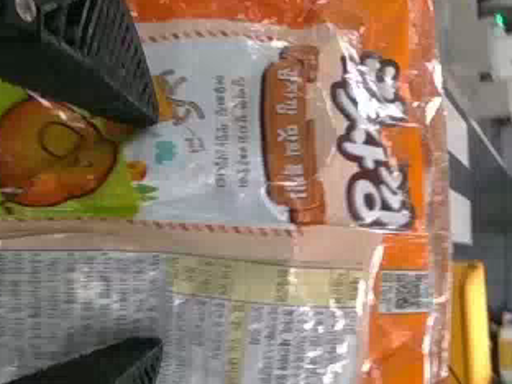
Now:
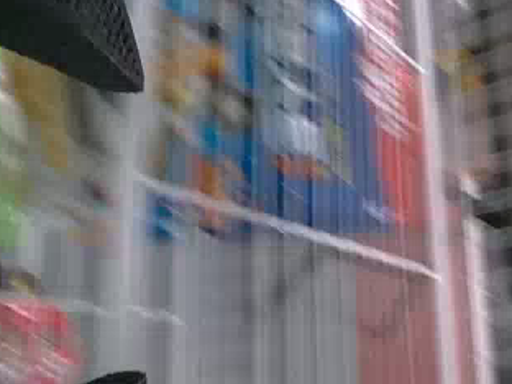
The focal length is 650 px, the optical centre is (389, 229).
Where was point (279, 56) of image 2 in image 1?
out of view
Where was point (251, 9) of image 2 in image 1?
out of view
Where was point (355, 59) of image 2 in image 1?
out of view
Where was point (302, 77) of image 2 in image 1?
out of view
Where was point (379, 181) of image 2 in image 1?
out of view
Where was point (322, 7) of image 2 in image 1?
out of view
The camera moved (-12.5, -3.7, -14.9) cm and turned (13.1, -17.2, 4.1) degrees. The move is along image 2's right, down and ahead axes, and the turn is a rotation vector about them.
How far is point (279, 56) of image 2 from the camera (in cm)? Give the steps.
Match in image 1: out of view, so can't triangulate
Depth by eye ≈ 43.6 cm
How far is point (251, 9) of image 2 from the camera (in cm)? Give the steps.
Match in image 1: out of view, so can't triangulate
Depth by eye ≈ 44.1 cm
